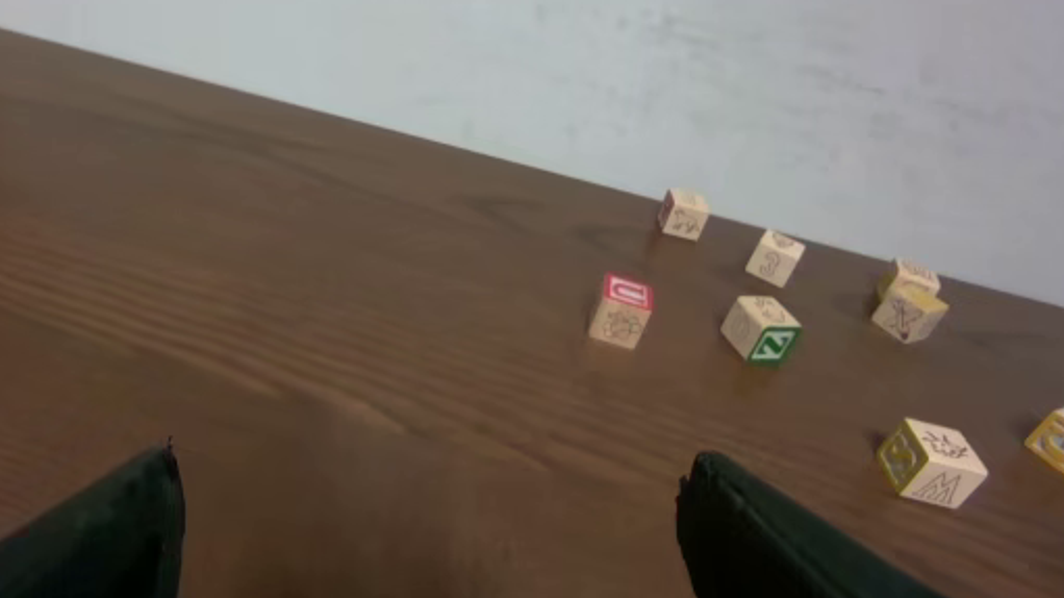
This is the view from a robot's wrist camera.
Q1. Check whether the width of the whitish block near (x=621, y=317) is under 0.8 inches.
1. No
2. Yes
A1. 1.

